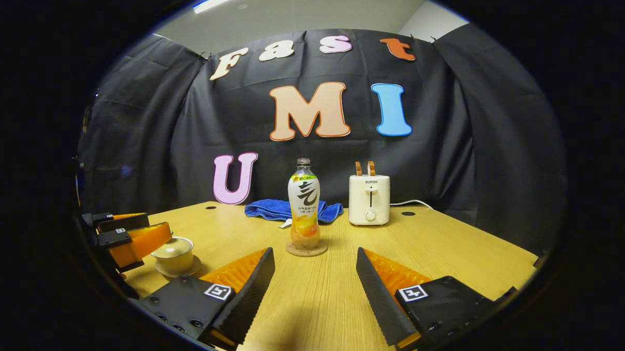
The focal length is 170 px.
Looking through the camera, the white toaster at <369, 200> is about 16.3 in away.
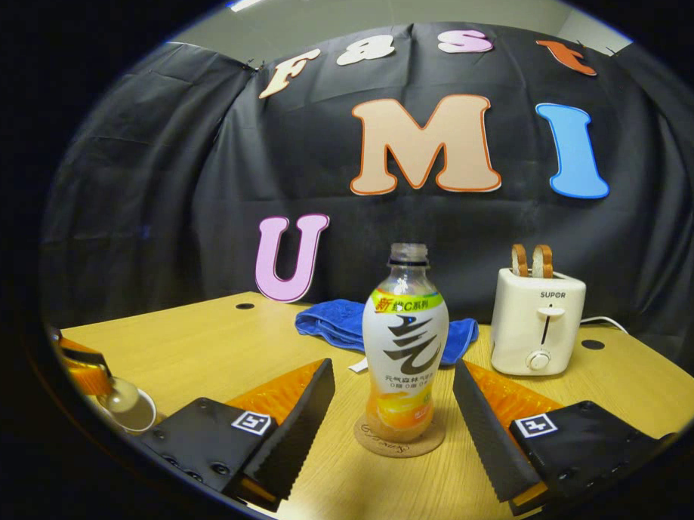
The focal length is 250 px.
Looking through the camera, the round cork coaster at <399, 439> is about 5.2 in away.
